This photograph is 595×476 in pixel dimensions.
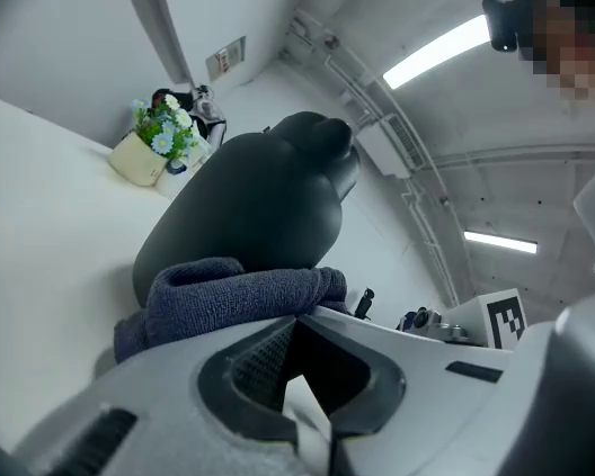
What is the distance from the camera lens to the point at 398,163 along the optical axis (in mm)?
2401

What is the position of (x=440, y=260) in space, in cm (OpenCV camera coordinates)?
(366.5, 60.3, 364.8)

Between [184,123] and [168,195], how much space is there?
205mm

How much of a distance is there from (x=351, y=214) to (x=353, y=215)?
5.6cm

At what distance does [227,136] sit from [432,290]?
657.4cm

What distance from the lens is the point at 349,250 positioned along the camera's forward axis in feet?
10.36

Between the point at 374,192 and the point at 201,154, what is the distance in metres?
3.25

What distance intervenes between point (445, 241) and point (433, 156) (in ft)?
7.62

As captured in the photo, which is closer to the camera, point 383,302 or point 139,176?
point 139,176

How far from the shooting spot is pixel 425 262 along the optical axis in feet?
13.26

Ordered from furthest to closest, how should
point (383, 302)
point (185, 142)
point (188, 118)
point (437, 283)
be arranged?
point (437, 283), point (383, 302), point (185, 142), point (188, 118)

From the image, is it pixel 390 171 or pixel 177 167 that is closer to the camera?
pixel 177 167

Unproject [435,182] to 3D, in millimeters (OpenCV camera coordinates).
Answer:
(2645, -1037, 2657)

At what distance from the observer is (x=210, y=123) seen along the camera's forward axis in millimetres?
1011

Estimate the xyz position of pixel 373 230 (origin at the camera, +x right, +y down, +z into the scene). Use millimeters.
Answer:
(1528, -153, 3260)

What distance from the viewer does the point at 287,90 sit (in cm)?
224.0

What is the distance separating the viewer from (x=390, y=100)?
6.551 ft

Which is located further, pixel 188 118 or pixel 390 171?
pixel 390 171

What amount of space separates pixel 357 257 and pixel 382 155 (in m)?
1.92

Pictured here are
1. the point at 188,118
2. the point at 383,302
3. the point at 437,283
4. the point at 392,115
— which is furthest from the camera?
the point at 437,283

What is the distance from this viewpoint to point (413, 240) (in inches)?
145.89

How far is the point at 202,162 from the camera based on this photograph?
56.2 cm

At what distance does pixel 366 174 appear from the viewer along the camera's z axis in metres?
3.00
